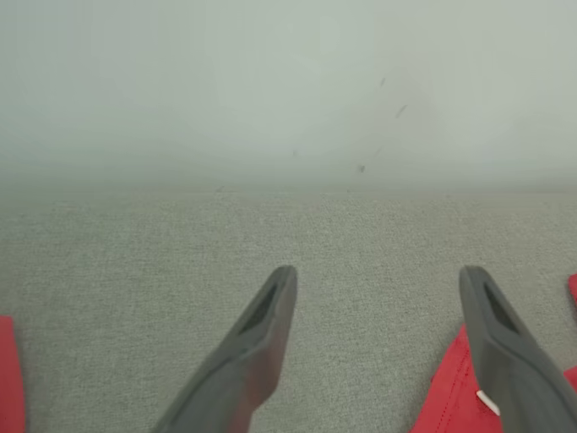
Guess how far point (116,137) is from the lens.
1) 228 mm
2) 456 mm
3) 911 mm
2)

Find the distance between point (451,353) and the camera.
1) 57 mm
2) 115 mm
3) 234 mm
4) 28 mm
3)

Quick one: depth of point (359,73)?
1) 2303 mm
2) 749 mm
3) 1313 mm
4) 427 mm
4)

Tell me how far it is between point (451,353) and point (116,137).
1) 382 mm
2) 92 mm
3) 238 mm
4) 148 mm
1)

